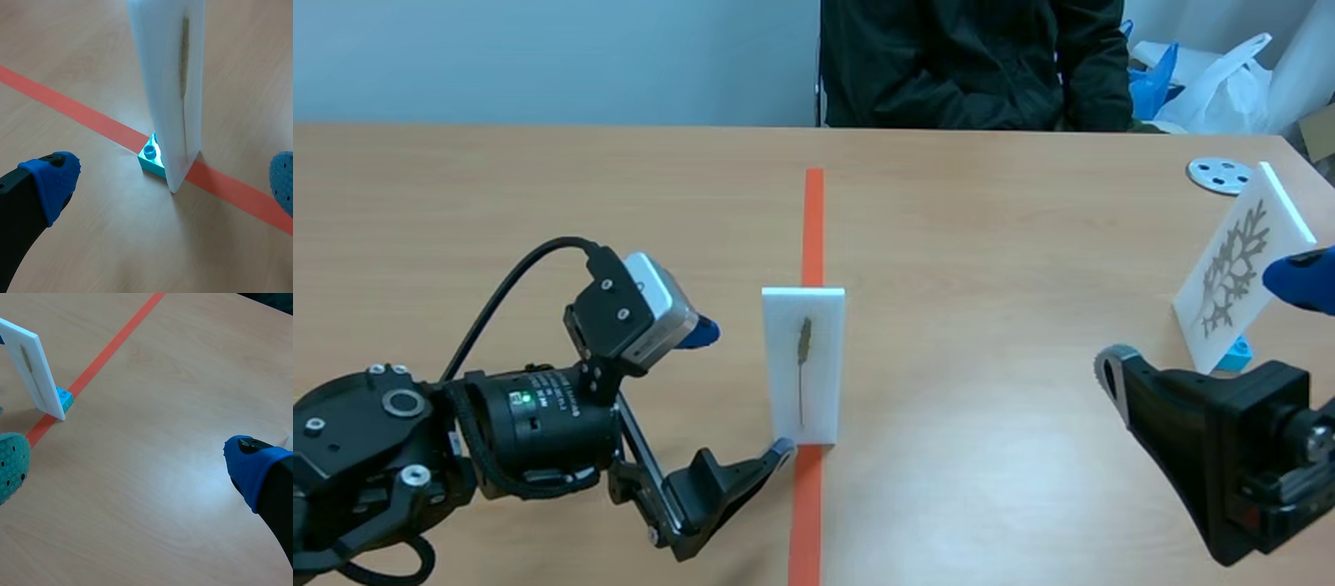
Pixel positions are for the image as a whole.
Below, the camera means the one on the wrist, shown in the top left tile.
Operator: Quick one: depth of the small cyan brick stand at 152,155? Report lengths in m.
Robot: 0.177
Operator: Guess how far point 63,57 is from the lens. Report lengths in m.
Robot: 0.290
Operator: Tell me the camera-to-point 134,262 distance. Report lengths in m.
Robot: 0.162
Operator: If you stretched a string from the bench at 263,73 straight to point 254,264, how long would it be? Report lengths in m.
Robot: 0.175
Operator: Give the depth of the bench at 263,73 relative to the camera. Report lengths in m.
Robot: 0.232
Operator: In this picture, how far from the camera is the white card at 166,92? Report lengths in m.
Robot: 0.105
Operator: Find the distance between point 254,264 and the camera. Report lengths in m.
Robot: 0.150
